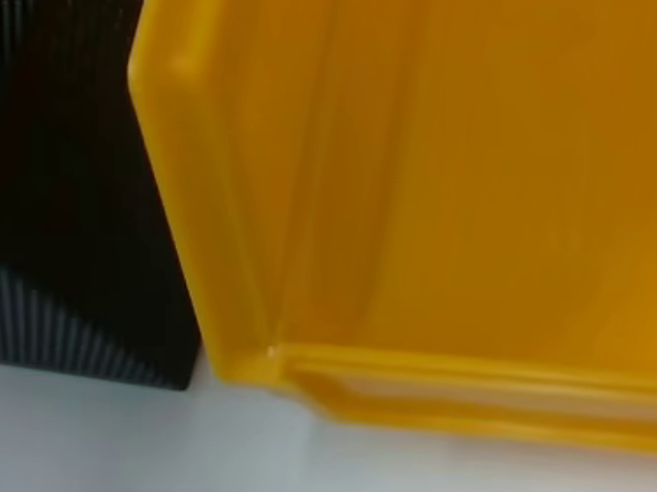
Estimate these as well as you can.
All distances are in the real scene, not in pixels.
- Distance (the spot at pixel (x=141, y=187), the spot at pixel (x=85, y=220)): 1 inch
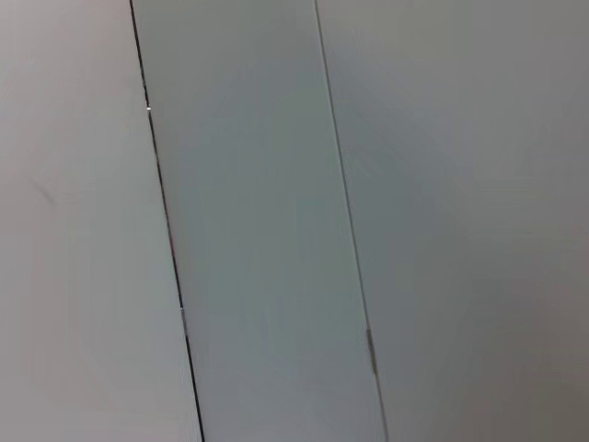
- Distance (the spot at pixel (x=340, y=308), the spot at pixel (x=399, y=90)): 9 inches
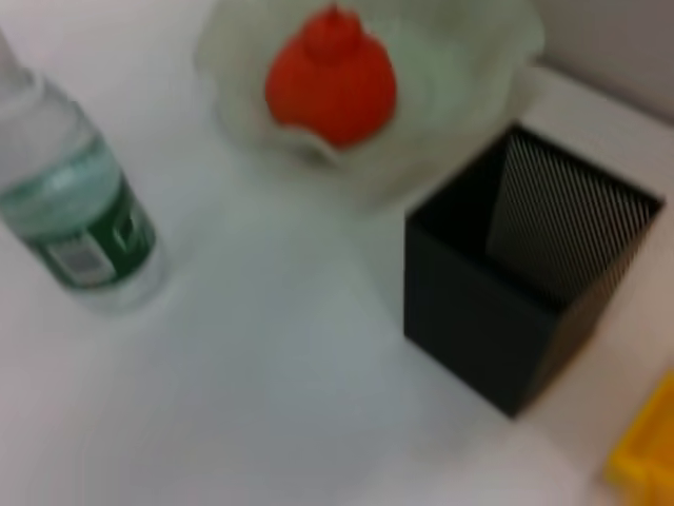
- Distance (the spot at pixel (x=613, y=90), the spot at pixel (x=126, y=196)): 13 inches
